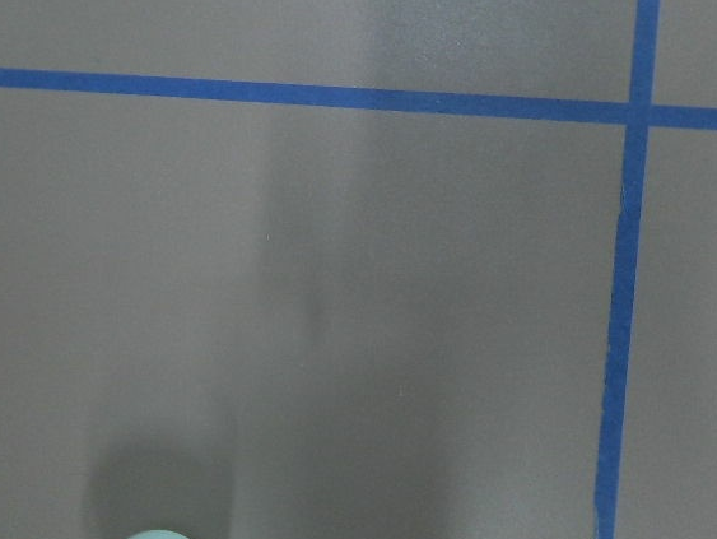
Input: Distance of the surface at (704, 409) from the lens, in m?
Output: It's 0.270 m away.
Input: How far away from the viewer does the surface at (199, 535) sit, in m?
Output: I'd estimate 0.294 m.
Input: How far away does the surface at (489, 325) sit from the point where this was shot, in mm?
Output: About 281 mm.
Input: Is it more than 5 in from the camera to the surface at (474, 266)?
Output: yes
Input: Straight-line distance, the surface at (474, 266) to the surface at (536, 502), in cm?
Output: roughly 11.4 cm
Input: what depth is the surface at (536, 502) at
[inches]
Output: Estimated at 10.9 in.
